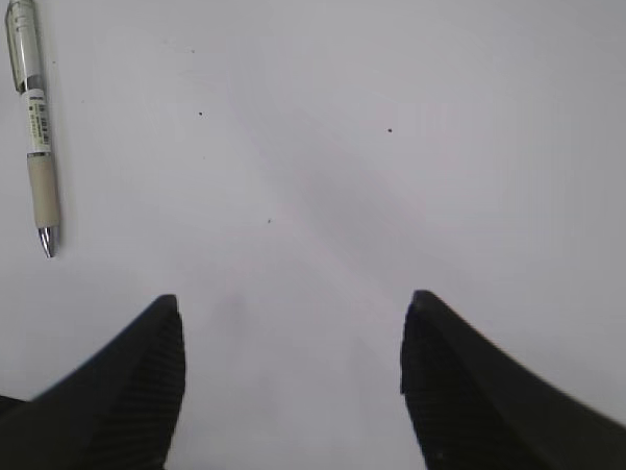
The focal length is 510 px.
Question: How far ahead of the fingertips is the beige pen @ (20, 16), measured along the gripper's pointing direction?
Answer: 18.9 cm

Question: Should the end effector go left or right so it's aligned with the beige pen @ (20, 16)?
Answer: Left

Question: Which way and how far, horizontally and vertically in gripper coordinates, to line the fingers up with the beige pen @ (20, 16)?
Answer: 13.7 cm to the left, then 5.0 cm up

